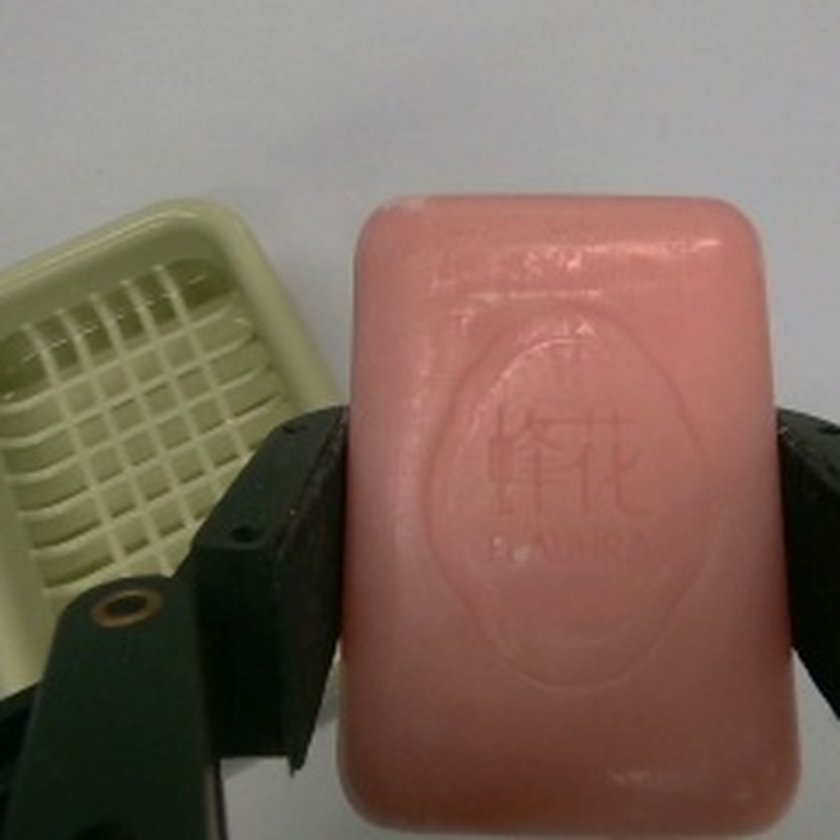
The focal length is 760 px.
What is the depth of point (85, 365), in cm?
18.8
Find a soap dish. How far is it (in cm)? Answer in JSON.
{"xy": [113, 365], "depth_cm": 18.8}
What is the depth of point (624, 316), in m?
0.087
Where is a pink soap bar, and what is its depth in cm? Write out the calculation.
Position in the image: (568, 645)
Edges: (351, 514), (778, 514)
Apparent span = 778 - 351 = 427 px
Actual span ≈ 4.9 cm
Depth = focal length × actual span / apparent span = 760 × 4.9 / 427 = 8.7 cm
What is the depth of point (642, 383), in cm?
8.6
